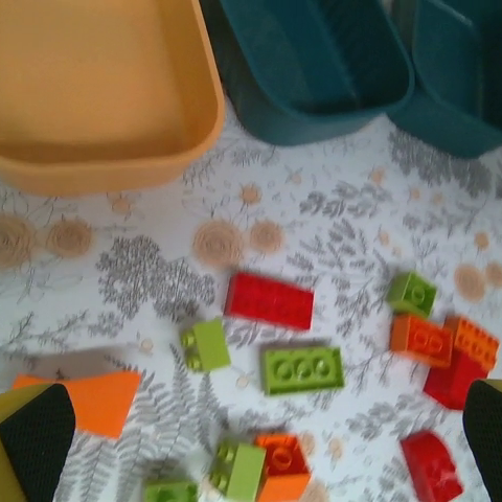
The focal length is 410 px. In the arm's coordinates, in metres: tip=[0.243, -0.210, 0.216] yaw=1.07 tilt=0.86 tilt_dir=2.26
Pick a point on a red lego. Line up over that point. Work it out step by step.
Red lego: pixel (259, 298)
Going straight down, the gripper lands at: (146, 395)
Gap right in the picture ≈ 0.072 m
Gap up in the picture ≈ 0.066 m
Picture right, in the arm's axes = (cos(yaw), sin(yaw)) = (cos(1.07), sin(1.07)) = (0.480, 0.877)
Picture up, in the arm's axes = (-sin(yaw), cos(yaw)) = (-0.877, 0.480)
Move = gap right · picture right + gap up · picture up = 0.072 · (0.480, 0.877) + 0.066 · (-0.877, 0.480) = (-0.023, 0.095) m
New position = tip + move = (0.243, -0.210) + (-0.023, 0.095) = (0.220, -0.115) m
Length of the move = √((-0.023)² + 0.095²) = 0.098 m
Lined up to begin with (within 0.02 m)? 0.098 ≥ 0.02, so no
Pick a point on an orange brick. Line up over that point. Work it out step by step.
Orange brick: pixel (284, 478)
Going straight down, the gripper lands at: (146, 395)
Gap right in the picture ≈ 0.085 m
Gap up in the picture ≈ -0.051 m
Picture right, in the arm's axes = (cos(yaw), sin(yaw)) = (cos(1.07), sin(1.07)) = (0.480, 0.877)
Picture up, in the arm's axes = (-sin(yaw), cos(yaw)) = (-0.877, 0.480)
Move = gap right · picture right + gap up · picture up = 0.085 · (0.480, 0.877) + (-0.051) · (-0.877, 0.480) = (0.086, 0.050) m
New position = tip + move = (0.243, -0.210) + (0.086, 0.050) = (0.329, -0.160) m
Length of the move = √(0.086² + 0.050²) = 0.099 m
Lined up to begin with (within 0.02 m)? 0.099 ≥ 0.02, so no
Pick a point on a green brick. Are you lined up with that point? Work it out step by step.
Green brick: pixel (299, 370)
Going straight down, the gripper lands at: (146, 395)
Gap right in the picture ≈ 0.107 m
Gap up in the picture ≈ 0.017 m
Picture right, in the arm's axes = (cos(yaw), sin(yaw)) = (cos(1.07), sin(1.07)) = (0.480, 0.877)
Picture up, in the arm's axes = (-sin(yaw), cos(yaw)) = (-0.877, 0.480)
Move = gap right · picture right + gap up · picture up = 0.107 · (0.480, 0.877) + 0.017 · (-0.877, 0.480) = (0.036, 0.102) m
New position = tip + move = (0.243, -0.210) + (0.036, 0.102) = (0.279, -0.108) m
Length of the move = √(0.036² + 0.102²) = 0.108 m
Lined up (within 0.02 m)? 0.108 ≥ 0.02, so no
